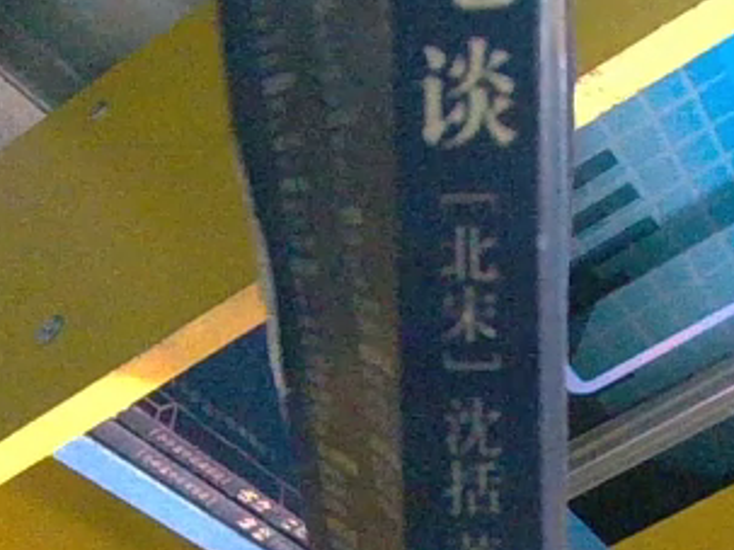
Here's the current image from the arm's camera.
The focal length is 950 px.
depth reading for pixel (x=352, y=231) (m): 0.113
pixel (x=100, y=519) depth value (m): 0.460
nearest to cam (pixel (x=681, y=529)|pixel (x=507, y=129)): pixel (x=507, y=129)
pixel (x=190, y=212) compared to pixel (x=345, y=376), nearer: pixel (x=345, y=376)
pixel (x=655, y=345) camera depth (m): 0.874
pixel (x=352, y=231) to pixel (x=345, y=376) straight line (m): 0.019
